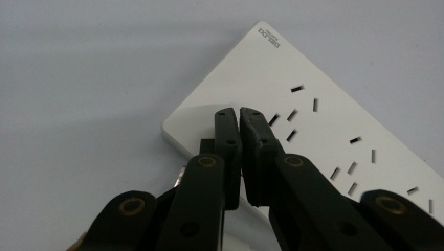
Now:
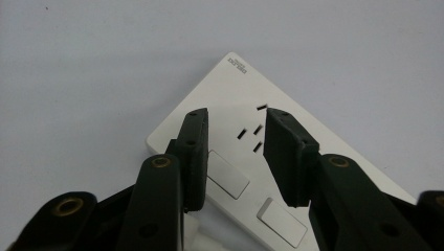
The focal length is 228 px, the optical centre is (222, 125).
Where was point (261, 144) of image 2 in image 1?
[295, 133]
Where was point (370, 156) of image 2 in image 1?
[409, 147]
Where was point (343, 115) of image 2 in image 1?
[382, 100]
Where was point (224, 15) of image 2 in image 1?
out of view
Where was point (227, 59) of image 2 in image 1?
[257, 29]
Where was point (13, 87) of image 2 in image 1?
[0, 59]
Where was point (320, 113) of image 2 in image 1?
[357, 97]
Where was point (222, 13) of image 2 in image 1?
out of view
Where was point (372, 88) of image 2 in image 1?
[415, 69]
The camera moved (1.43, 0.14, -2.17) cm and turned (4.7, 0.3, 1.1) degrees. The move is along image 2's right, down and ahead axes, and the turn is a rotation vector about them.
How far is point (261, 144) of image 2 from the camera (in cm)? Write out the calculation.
Match in image 1: (295, 133)
Lens distortion: small
Corrected for the turn = (295, 133) rotated by (-4.7, -0.3, -1.1) degrees = (294, 150)
Disparity in x = 294 − 261 = 33 px
Pixels from centre = 294 − 222 = 72 px
Depth = (focal length × move right − pixels from centre × move ahead) / disparity = (228 × 1.43 − 72 × (-2.17)) / 33 = (326.04 − (-156.24)) / 33 = 482.28 / 33 = 14.6 cm
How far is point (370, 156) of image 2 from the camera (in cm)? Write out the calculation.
Match in image 1: (409, 147)
Lens distortion: small
Corrected for the turn = (409, 147) rotated by (-4.7, -0.3, -1.1) degrees = (410, 162)
Disparity in x = 410 − 370 = 40 px
Pixels from centre = 410 − 222 = 188 px
Depth = (focal length × move right − pixels from centre × move ahead) / disparity = (228 × 1.43 − 188 × (-2.17)) / 40 = (326.04 − (-407.96)) / 40 = 734 / 40 = 18.4 cm
